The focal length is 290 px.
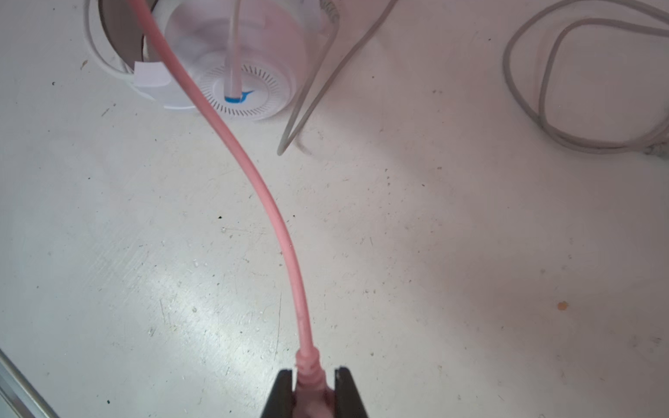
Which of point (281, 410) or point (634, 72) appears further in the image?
point (634, 72)

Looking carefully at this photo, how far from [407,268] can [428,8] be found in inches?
8.53

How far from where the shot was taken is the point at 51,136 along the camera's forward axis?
26.8 cm

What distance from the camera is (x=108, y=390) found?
0.23 meters

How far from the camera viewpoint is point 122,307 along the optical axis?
0.787ft

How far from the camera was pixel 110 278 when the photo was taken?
0.801 feet

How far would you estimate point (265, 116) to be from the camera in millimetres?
239

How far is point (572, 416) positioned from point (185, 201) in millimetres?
339

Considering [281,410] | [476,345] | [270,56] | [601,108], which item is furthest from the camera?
[601,108]

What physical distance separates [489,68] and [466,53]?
0.076 ft

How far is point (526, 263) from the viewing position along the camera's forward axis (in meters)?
0.23

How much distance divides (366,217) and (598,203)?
0.583ft

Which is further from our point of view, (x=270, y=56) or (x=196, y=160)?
(x=196, y=160)

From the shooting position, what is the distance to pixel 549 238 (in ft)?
0.78

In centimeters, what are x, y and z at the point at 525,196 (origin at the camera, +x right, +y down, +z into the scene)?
(15.0, -0.9, 24.2)

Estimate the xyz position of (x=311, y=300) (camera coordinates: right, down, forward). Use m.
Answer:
(-0.020, 0.070, 0.235)

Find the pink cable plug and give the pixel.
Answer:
[311,378]

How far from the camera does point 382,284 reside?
9.27 inches
